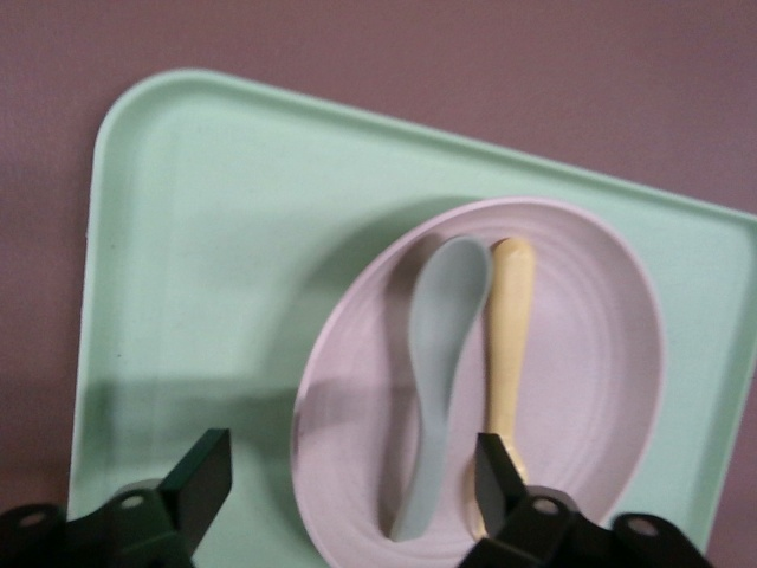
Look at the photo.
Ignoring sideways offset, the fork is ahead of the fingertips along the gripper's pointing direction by 45 millimetres.
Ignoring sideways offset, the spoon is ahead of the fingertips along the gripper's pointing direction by 31 millimetres.
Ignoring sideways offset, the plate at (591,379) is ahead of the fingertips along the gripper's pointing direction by 71 millimetres.
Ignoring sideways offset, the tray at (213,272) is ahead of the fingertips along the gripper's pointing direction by 14 millimetres.
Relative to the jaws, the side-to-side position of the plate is 118 millimetres to the right.
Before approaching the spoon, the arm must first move 35 millimetres to the right and 32 millimetres up.
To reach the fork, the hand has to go right.
